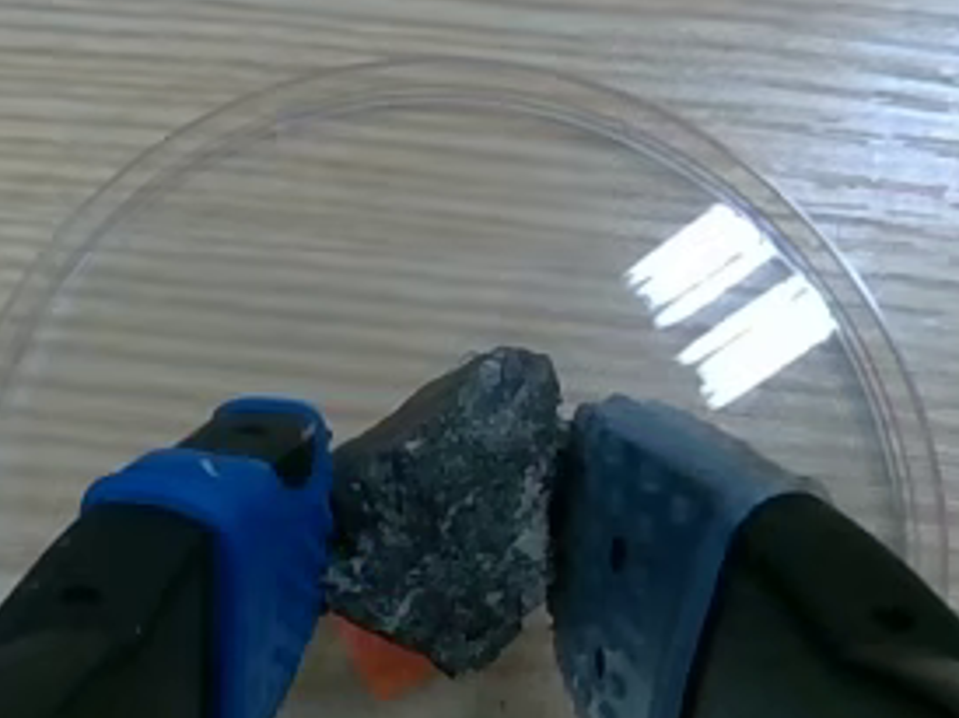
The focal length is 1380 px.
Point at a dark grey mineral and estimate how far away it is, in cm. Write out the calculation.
Pixel: (442, 488)
Edges: (429, 658), (456, 368)
Size in the image = sqrt((456 - 429)**2 + (658 - 368)**2) = 291 px
True size ~ 3.0 cm
Distance from the camera = focal length * true size / size in the image = 1380 * 3.0 / 291 = 14.2 cm
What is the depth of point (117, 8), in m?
0.149
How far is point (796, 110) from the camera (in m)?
0.140
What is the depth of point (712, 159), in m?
0.141
